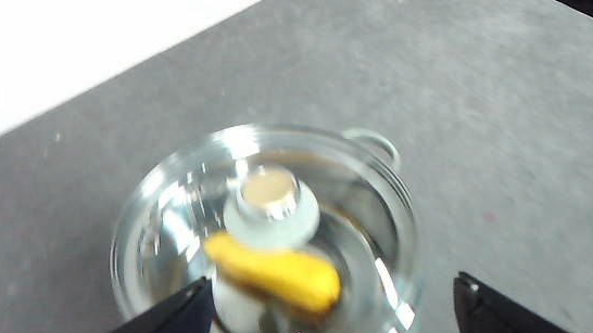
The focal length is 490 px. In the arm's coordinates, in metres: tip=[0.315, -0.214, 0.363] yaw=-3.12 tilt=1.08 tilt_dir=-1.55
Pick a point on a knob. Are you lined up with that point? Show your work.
Knob: pixel (269, 201)
Going straight down, the gripper lands: below the image
Offset right in the image: about -0.045 m
Offset up in the image: about 0.153 m
Image right, in the arm's axes = (cos(yaw), sin(yaw)) = (cos(-3.12), sin(-3.12)) = (-1.000, -0.022)
Image up, in the arm's axes = (-sin(yaw), cos(yaw)) = (0.022, -1.000)
Move = offset right * image right + offset up * image up = -0.045 * (-1.000, -0.022) + 0.153 * (0.022, -1.000) = (0.048, -0.152) m
New position = tip + move = (0.315, -0.214) + (0.048, -0.152) = (0.363, -0.366) m
Length of the move = sqrt(0.048^2 + (-0.152)^2) = 0.159 m
Lined up (within 0.02 m)? 0.159 >= 0.02, so no
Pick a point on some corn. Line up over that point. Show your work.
Corn: pixel (274, 269)
Going straight down, the gripper lands: below the image
Offset right in the image: about -0.052 m
Offset up in the image: about 0.163 m
Image right, in the arm's axes = (cos(yaw), sin(yaw)) = (cos(-3.12), sin(-3.12)) = (-1.000, -0.022)
Image up, in the arm's axes = (-sin(yaw), cos(yaw)) = (0.022, -1.000)
Move = offset right * image right + offset up * image up = -0.052 * (-1.000, -0.022) + 0.163 * (0.022, -1.000) = (0.056, -0.162) m
New position = tip + move = (0.315, -0.214) + (0.056, -0.162) = (0.371, -0.376) m
Length of the move = sqrt(0.056^2 + (-0.162)^2) = 0.171 m
Lined up before the move (within 0.02 m)? 0.171 >= 0.02, so no
